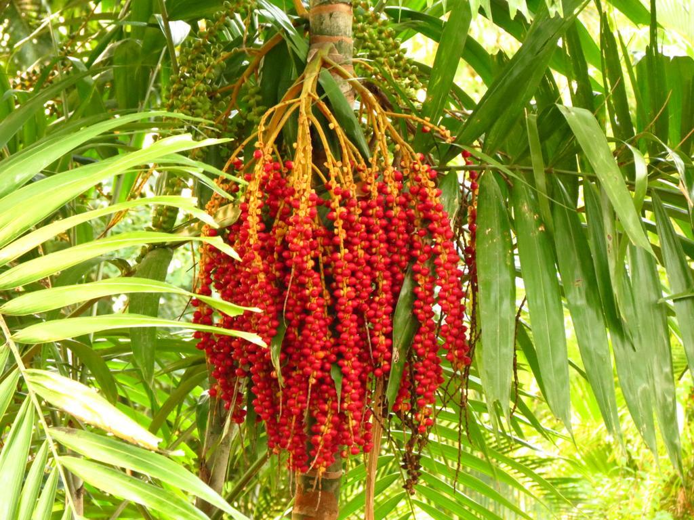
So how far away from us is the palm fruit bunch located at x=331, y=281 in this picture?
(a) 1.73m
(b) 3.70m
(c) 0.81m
(a)
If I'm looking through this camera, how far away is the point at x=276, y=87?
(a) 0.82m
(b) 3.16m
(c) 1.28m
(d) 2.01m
(d)
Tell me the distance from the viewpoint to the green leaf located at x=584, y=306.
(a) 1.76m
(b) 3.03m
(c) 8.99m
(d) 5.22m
(a)
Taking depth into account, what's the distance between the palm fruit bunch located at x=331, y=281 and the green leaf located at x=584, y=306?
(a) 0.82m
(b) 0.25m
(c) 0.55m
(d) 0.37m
(d)
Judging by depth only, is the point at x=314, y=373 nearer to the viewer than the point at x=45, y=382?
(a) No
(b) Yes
(a)
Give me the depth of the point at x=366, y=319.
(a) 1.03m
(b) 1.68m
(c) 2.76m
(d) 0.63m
(b)
